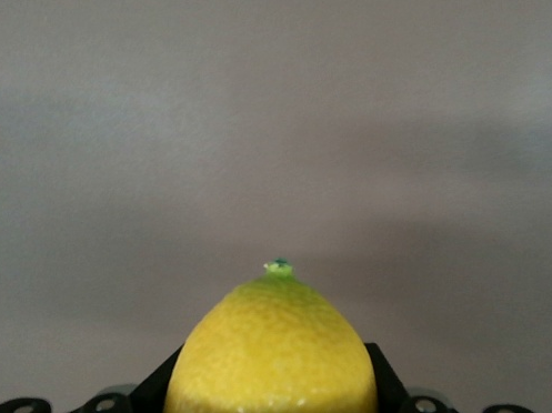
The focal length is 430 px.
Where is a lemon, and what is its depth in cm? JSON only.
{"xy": [271, 392], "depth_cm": 10.6}
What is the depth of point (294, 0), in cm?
25.9
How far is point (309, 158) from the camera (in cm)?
27.5
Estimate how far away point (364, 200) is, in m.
0.28
